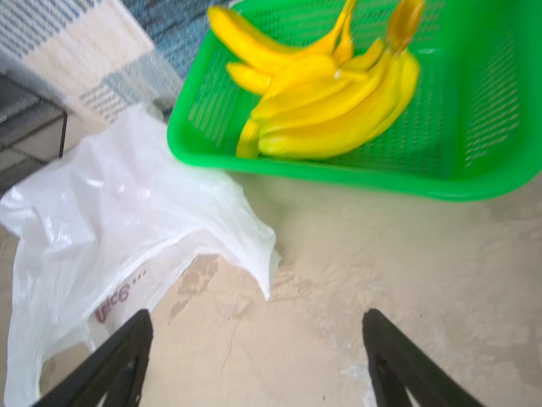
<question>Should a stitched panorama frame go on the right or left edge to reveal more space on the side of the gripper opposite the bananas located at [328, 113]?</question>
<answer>left</answer>
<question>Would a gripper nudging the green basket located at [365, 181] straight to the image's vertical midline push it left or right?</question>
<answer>left</answer>
